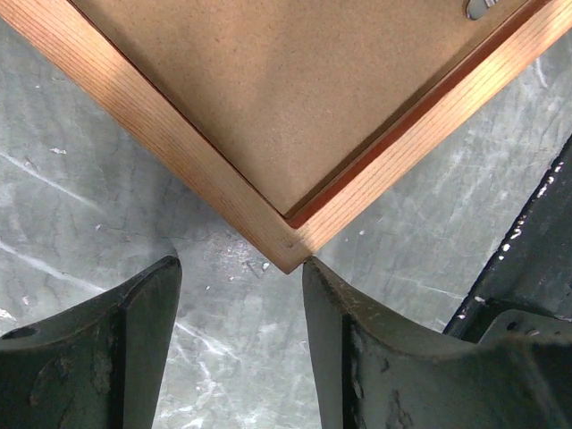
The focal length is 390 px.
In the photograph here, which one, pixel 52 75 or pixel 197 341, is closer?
pixel 52 75

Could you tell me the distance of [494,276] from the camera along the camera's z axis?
0.696 ft

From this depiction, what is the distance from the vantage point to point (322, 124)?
0.442 ft

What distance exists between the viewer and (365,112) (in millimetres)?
138

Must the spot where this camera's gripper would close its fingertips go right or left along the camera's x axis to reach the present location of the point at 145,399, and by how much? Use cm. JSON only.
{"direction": "left", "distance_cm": 2.1}

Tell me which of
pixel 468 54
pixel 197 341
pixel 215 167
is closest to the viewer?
pixel 215 167

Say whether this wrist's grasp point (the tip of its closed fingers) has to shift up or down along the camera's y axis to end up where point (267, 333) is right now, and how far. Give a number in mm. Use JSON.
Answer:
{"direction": "down", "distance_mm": 37}

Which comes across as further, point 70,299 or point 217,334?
point 217,334

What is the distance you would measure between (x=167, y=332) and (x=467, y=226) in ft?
0.48

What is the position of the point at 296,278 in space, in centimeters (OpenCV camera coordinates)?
(0.4, 2.8, 17.2)

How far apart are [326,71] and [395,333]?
0.09 meters

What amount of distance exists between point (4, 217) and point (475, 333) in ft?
0.76

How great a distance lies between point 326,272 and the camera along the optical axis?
122mm

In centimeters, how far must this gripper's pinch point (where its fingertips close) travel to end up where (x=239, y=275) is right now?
1.5

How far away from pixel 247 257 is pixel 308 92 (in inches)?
2.74

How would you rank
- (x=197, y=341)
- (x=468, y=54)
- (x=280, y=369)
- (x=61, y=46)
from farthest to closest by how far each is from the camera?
(x=280, y=369), (x=197, y=341), (x=468, y=54), (x=61, y=46)

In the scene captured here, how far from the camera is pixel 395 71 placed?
0.445 ft

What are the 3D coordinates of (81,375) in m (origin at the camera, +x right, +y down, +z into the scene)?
(-0.036, 0.029, 0.065)

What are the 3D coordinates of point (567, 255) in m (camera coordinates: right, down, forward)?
(0.152, 0.022, 0.221)

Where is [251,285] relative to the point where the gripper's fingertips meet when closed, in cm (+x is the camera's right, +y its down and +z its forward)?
(0.4, 1.2, 1.7)

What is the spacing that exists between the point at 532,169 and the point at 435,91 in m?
0.08

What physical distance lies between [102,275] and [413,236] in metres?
0.14

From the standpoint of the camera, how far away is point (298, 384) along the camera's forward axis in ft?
0.66

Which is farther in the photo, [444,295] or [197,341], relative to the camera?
[444,295]

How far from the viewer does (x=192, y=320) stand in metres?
0.16

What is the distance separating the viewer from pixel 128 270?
0.14 metres

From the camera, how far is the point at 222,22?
0.364ft
